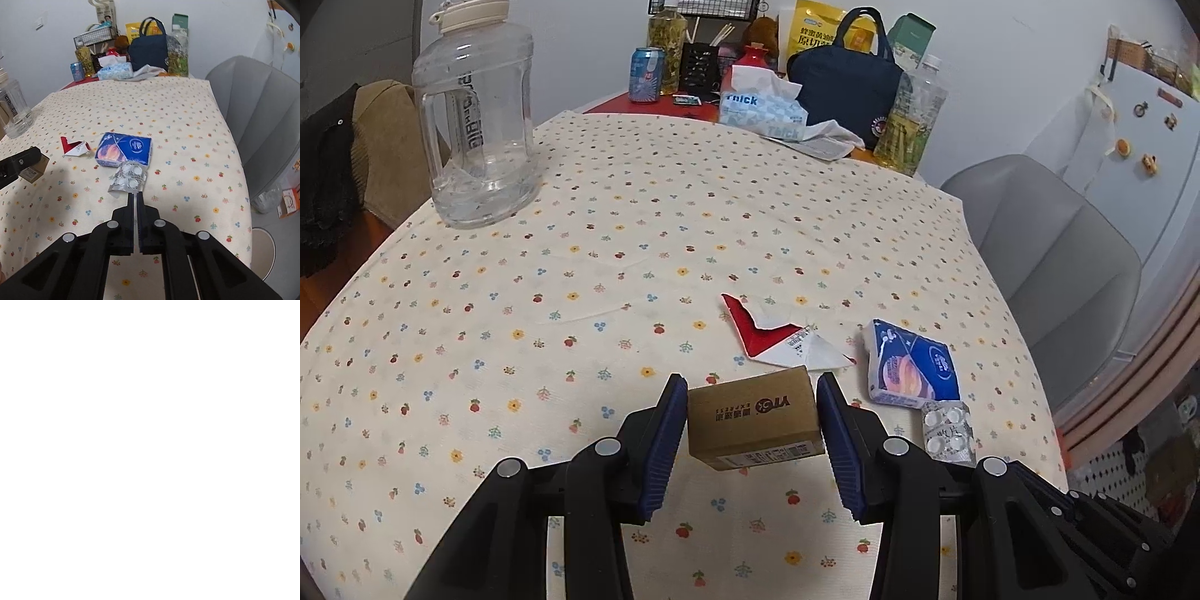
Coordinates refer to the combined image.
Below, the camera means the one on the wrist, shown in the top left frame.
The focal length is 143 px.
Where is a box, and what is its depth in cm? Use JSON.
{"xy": [36, 171], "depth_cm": 14.4}
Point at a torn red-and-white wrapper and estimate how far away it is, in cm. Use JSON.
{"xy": [76, 148], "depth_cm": 23.1}
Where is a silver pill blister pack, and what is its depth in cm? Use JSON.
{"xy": [129, 178], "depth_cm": 15.8}
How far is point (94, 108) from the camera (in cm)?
34.3
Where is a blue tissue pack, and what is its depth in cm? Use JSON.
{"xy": [124, 148], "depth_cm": 19.6}
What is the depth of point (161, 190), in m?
0.169
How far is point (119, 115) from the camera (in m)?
0.303
